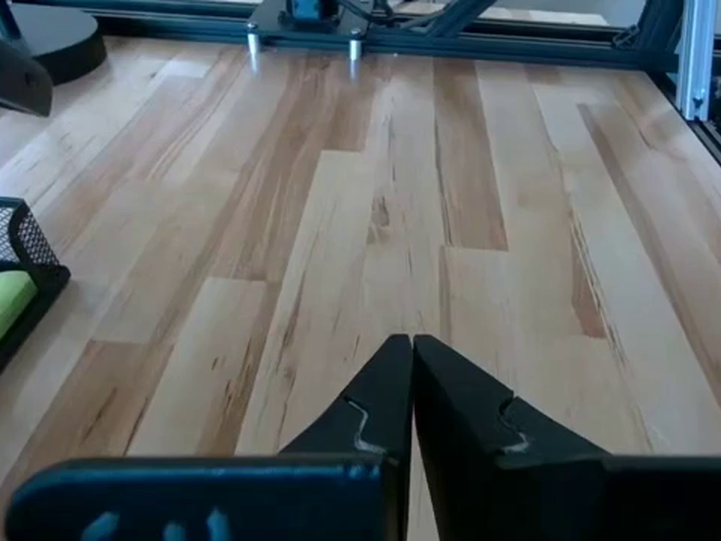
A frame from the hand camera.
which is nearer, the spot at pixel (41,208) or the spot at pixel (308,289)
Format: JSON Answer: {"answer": "spot at pixel (308,289)"}
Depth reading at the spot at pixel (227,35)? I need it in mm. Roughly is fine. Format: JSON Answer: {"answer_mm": 550}
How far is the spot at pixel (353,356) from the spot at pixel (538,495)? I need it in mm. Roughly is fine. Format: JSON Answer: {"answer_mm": 208}
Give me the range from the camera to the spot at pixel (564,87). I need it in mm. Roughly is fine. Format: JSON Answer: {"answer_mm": 492}
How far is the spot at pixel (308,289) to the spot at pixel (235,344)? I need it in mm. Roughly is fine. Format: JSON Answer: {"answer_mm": 54}
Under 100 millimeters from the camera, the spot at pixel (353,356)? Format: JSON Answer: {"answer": false}
